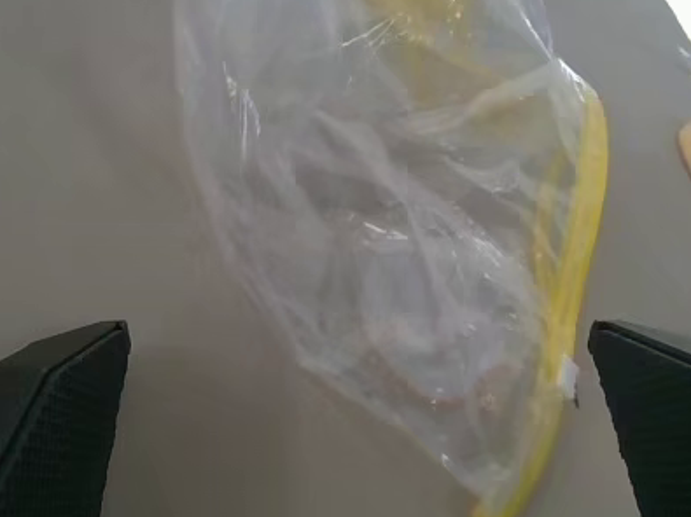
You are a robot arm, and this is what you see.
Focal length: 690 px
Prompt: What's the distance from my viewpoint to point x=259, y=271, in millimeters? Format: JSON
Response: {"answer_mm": 128}

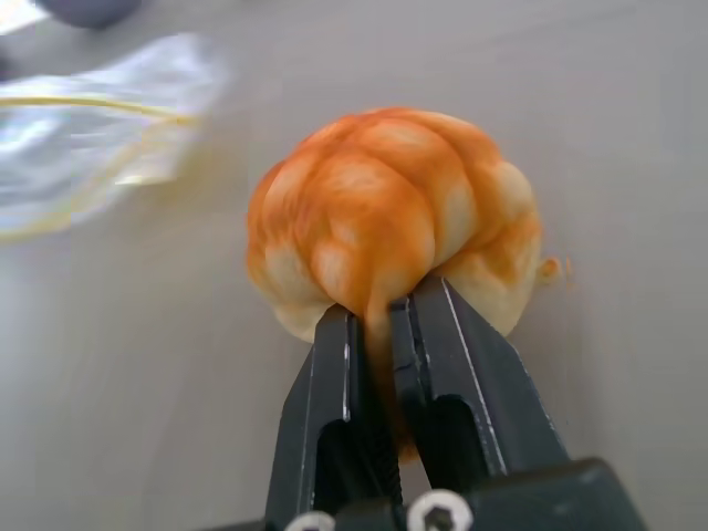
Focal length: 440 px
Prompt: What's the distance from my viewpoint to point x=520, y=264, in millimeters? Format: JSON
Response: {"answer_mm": 97}

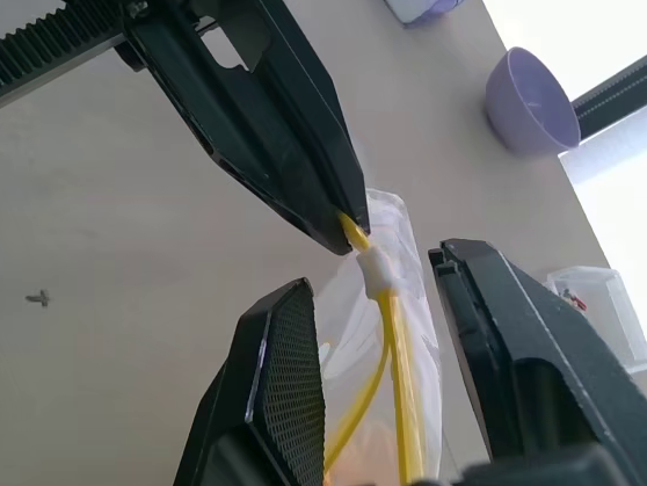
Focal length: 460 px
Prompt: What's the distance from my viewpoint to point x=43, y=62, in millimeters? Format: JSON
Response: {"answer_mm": 109}

